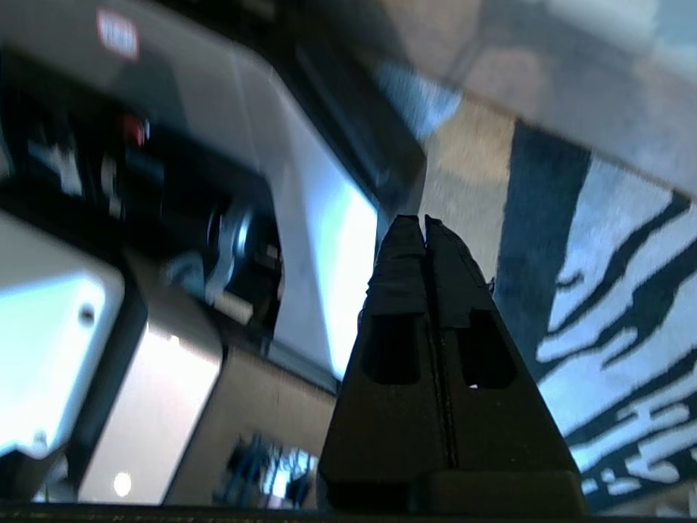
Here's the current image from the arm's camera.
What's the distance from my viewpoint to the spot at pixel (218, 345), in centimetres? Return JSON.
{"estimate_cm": 29.5}
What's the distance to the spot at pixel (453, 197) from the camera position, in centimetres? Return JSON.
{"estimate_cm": 63.8}
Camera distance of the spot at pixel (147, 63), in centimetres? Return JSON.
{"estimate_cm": 36.1}
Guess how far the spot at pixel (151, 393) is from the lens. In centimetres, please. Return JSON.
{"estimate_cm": 30.9}
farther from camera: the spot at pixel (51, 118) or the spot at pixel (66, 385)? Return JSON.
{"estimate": "spot at pixel (51, 118)"}
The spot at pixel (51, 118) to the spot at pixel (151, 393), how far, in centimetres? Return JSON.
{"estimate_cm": 33.8}
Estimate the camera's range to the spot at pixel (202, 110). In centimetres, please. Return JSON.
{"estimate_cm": 37.1}
